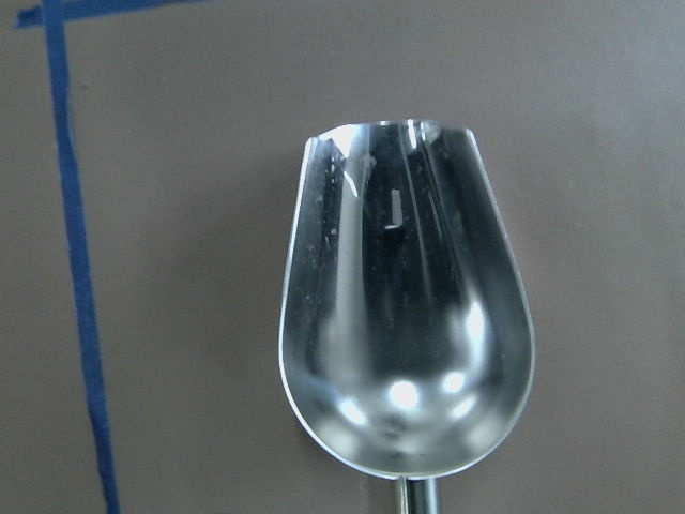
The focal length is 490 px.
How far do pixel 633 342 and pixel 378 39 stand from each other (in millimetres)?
193

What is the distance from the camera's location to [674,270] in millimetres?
239

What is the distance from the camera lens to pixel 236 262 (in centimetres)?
24.5

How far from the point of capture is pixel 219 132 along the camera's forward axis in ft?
0.801

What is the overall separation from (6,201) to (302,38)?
6.68 inches

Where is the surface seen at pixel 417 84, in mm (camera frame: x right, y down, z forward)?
(37, -83, 241)

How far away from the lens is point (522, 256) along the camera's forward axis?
24.1 cm

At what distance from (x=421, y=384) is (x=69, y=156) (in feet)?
0.667

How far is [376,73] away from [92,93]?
0.465 ft

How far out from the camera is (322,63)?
24.2 cm

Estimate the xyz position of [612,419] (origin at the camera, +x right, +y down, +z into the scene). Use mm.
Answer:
(132, 80, 241)

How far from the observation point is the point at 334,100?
24.2 cm

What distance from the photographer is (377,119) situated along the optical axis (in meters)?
0.241

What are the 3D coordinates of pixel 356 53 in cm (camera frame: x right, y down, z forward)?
(0.7, -9.9, 24.2)

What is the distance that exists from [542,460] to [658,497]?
0.195 feet

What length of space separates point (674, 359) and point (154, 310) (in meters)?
0.257

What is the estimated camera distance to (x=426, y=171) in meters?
0.215

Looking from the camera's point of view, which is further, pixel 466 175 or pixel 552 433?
pixel 552 433

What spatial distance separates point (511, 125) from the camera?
0.787ft

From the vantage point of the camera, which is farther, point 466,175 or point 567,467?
point 567,467
